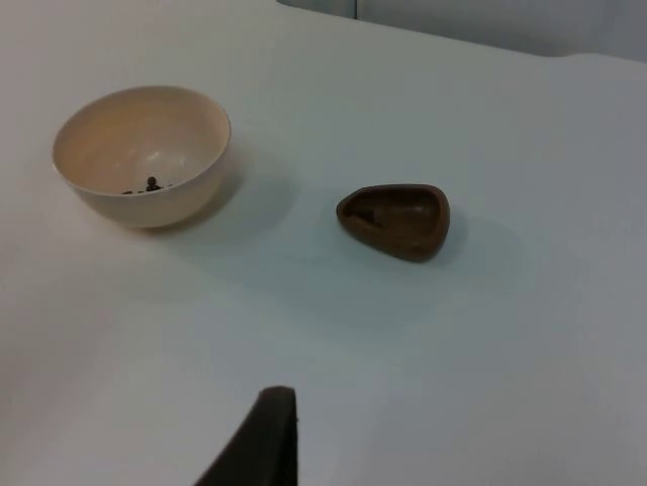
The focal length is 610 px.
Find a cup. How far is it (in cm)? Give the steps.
Position in the image: (393, 220)
Edge pixels: (340, 223), (449, 223)
Size in pixels = 449 - 340 = 109 px
Actual size ≈ 8.9 cm
Depth = focal length * actual size / size in pixels = 610 * 8.9 / 109 = 49.8 cm
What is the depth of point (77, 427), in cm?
41.7
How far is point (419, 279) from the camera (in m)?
0.49
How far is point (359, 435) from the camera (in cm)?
40.5
